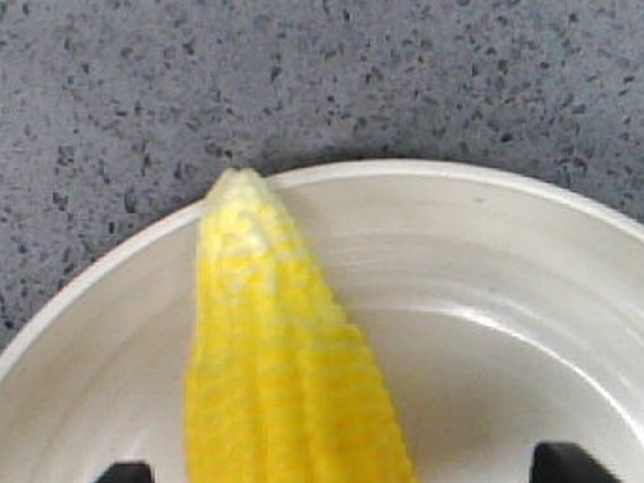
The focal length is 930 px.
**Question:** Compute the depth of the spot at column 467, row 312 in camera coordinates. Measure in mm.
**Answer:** approximately 205 mm

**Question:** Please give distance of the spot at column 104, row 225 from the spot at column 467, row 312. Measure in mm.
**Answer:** approximately 85 mm

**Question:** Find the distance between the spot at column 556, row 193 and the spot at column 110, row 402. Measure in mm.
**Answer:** approximately 103 mm

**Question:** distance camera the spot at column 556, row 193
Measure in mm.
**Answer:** approximately 190 mm

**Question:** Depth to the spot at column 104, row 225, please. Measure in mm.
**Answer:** approximately 215 mm

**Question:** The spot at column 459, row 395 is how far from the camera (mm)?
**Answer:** approximately 205 mm

